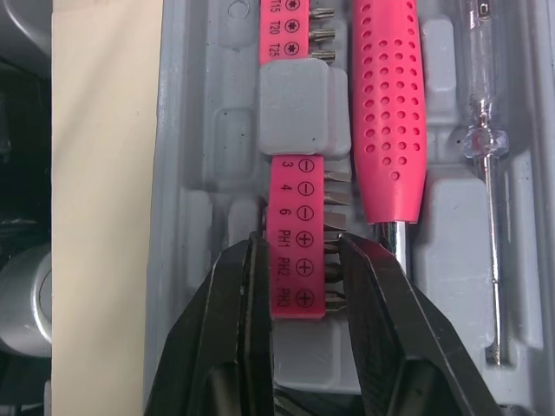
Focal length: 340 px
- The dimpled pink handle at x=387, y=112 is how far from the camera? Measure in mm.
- 96 mm or so.
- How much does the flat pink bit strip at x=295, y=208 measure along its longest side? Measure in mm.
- It measures roughly 46 mm.
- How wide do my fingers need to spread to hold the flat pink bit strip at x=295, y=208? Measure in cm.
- My estimate is 1.6 cm.
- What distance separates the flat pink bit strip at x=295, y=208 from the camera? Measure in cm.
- 9.8 cm.
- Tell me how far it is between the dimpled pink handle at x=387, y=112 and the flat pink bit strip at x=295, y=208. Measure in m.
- 0.038 m
